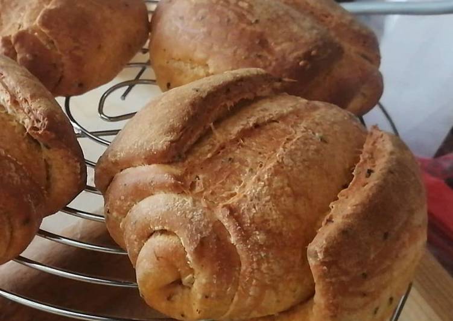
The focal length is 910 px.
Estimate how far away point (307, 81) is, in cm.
36.7
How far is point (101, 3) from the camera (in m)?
0.390
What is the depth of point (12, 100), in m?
0.317
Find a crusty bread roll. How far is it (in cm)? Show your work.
Pixel: (262, 204)
Opposite edges: (98, 168), (423, 242)
Size in pixels = sqrt((423 - 98)^2 + (242 - 168)^2) = 333 px
Physical size ≈ 11.0 cm
Depth = focal length * physical size / size in pixels = 910 * 11.0 / 333 = 30.1 cm
